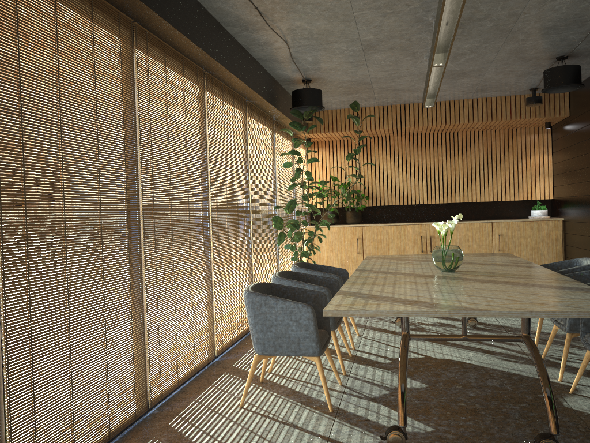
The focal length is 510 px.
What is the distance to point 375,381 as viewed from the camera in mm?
4589

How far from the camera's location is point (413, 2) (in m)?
4.86

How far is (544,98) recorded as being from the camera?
356 inches

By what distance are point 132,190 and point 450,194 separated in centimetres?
792

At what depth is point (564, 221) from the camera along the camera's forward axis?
941 centimetres

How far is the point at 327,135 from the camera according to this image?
10103 mm

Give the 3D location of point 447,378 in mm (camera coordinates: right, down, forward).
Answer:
(1376, 1412, 4612)

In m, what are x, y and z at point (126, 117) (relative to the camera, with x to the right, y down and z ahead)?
(-1.26, -0.77, 3.83)

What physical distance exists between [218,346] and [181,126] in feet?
7.78

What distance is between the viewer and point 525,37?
19.6 ft

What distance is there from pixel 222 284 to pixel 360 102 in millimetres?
4961

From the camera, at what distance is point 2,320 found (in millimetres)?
2598

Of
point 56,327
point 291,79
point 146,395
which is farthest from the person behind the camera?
point 291,79

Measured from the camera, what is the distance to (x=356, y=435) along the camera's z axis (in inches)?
138

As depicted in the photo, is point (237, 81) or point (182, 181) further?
point (237, 81)

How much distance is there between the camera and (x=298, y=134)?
9865 millimetres

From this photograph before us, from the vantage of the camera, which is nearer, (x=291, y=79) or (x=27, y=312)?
(x=27, y=312)

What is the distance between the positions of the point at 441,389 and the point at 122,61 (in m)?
3.67

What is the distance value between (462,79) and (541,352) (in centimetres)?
434

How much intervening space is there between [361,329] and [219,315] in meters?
2.05

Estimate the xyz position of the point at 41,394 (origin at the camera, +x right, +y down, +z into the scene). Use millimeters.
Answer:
(-1415, 965, 2849)

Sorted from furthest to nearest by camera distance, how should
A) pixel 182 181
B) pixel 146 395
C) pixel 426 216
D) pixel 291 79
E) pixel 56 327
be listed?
1. pixel 426 216
2. pixel 291 79
3. pixel 182 181
4. pixel 146 395
5. pixel 56 327
